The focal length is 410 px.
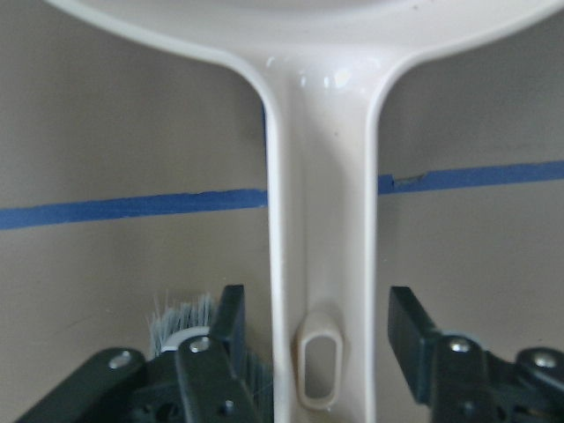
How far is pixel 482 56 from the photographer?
0.174 meters

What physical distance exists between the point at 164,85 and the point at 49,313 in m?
0.122

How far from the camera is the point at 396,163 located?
7.33 inches

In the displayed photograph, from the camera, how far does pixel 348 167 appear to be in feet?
0.471

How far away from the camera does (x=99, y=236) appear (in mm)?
184

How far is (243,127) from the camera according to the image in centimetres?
17.4

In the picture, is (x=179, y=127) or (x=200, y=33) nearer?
(x=200, y=33)

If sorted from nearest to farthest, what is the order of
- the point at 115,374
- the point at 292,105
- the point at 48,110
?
the point at 115,374, the point at 292,105, the point at 48,110

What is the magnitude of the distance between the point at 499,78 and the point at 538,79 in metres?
0.019

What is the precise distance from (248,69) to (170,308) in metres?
0.124

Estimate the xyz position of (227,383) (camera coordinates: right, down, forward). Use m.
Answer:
(-0.013, 0.038, 0.090)

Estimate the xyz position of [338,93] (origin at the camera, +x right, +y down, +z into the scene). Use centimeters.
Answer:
(1.8, -4.0, 14.0)

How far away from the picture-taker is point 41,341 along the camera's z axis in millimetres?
198

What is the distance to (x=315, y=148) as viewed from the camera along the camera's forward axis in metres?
0.142

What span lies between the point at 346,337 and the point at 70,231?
12.9cm

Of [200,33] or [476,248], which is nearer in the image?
[200,33]

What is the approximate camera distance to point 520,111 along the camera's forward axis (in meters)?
0.185

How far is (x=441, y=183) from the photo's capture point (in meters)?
0.192

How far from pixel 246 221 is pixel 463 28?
11.6 centimetres

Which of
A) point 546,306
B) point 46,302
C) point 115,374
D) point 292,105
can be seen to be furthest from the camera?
point 546,306

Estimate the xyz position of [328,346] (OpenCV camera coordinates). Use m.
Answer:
(0.015, 0.050, 0.149)

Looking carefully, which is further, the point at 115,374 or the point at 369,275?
the point at 369,275
